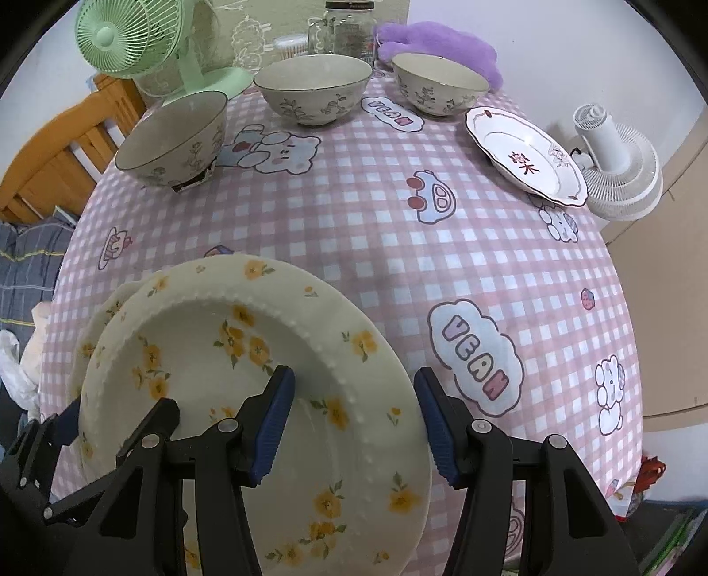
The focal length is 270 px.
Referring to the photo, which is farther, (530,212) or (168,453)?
(530,212)

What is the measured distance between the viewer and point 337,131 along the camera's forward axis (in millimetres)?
264

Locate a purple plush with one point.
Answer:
(442, 44)

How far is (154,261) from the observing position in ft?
0.662

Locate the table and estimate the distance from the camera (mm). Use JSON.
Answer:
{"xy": [376, 247], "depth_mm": 210}

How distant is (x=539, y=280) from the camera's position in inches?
8.09

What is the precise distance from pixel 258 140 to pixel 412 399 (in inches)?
11.96

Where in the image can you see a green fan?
[132,40]

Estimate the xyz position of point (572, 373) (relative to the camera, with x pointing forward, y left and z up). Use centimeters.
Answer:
(17.6, -19.5, -6.1)

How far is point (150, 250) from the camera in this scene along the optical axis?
8.11 inches

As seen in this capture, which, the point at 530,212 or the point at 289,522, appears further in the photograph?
the point at 530,212

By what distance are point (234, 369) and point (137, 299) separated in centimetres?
7.5

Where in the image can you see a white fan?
(620, 173)

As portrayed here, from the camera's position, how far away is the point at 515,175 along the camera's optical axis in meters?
0.207

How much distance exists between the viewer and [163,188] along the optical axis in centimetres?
23.5

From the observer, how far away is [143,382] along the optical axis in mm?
124

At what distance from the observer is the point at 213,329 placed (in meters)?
0.131

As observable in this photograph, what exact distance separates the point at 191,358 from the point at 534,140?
45.1cm

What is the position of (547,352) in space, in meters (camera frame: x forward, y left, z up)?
(0.183, -0.164, -0.041)

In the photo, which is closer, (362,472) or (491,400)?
(362,472)

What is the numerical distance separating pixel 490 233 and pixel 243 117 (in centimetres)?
33.2

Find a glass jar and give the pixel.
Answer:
[349,26]
